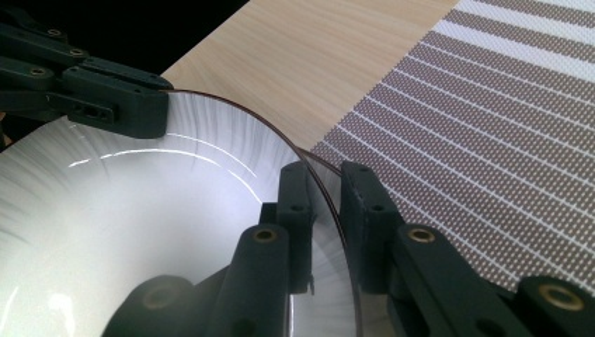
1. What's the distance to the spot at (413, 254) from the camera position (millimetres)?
63 millimetres
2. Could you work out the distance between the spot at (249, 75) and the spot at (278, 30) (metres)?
0.048 metres
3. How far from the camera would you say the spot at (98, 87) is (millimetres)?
126 millimetres
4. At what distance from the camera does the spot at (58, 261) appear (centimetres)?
16.4 centimetres
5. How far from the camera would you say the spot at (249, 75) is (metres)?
0.225 metres
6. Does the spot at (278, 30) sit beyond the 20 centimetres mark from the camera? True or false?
True
